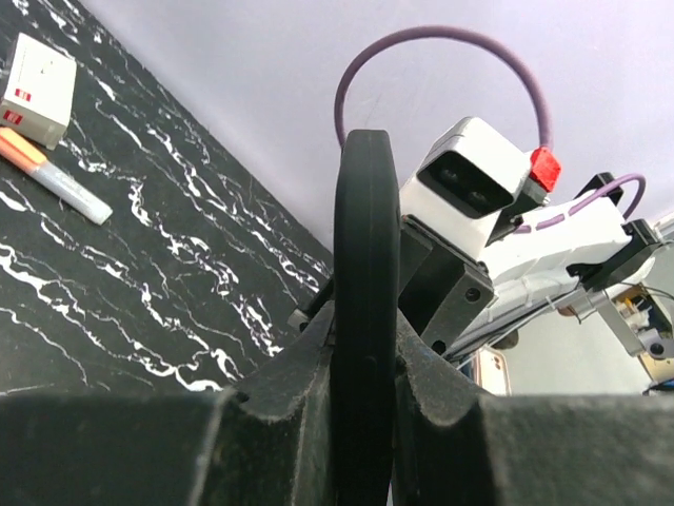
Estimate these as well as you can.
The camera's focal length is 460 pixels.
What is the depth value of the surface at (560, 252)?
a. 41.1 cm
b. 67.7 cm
a. 41.1 cm
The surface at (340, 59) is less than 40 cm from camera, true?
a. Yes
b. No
b. No
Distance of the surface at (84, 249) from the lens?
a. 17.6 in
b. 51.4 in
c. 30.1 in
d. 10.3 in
a. 17.6 in
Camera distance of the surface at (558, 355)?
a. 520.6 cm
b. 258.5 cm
b. 258.5 cm
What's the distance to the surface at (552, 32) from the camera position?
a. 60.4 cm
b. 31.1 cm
a. 60.4 cm
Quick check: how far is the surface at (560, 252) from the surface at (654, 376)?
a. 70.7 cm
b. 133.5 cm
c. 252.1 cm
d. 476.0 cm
c. 252.1 cm
